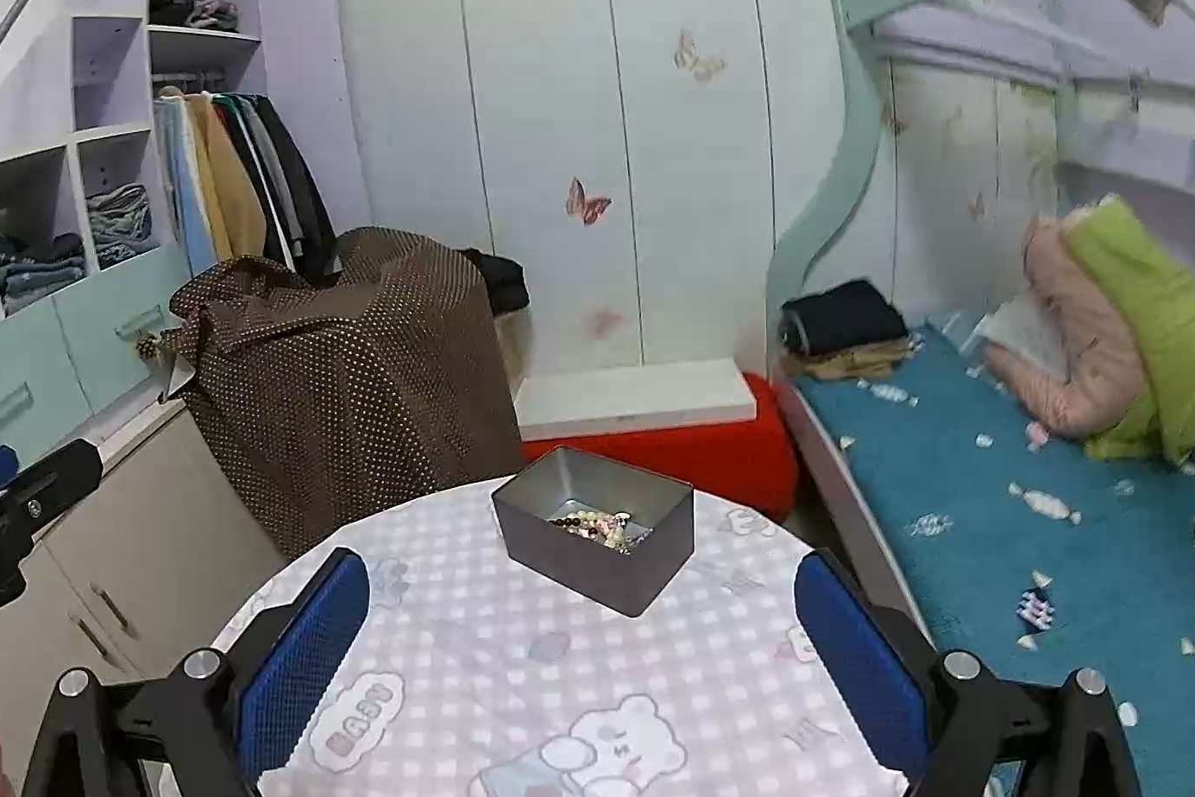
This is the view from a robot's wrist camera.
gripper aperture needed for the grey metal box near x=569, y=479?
About 11.7 cm.
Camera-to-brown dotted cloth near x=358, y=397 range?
About 79.7 cm.
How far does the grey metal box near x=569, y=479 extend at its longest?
About 16.5 cm.
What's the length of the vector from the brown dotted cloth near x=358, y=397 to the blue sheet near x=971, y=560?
About 102.5 cm.
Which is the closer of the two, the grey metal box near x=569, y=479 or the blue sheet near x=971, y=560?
The grey metal box.
